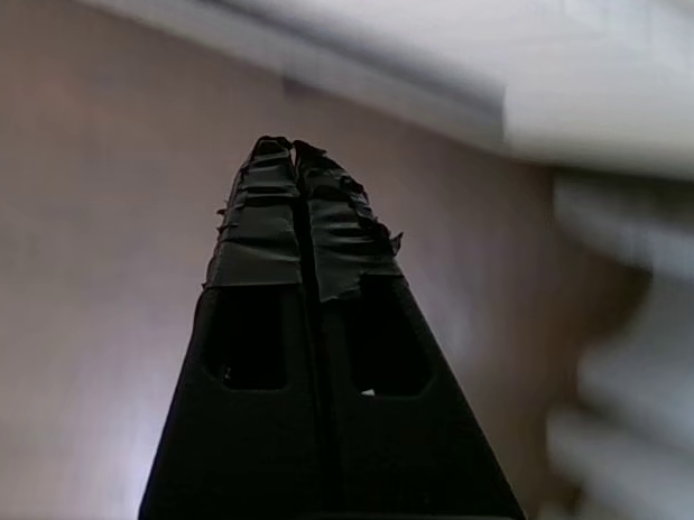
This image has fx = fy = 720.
Relative to the camera, the spot at (468, 170) sits at a depth of 775mm.
Measured from the camera, the spot at (582, 509) sits behind the spot at (7, 373) by 420mm.
The camera is separated from the spot at (70, 64) by 546mm.
The estimated distance from the spot at (7, 373) to the spot at (468, 312) is 483mm.
Taking depth into account, the spot at (95, 258) and the spot at (468, 170) are 394mm apart.
Measured point to point, the spot at (565, 276) and the spot at (582, 509) are 311mm apart.
Of the spot at (565, 276) and the spot at (95, 258), the one farther from the camera is the spot at (565, 276).
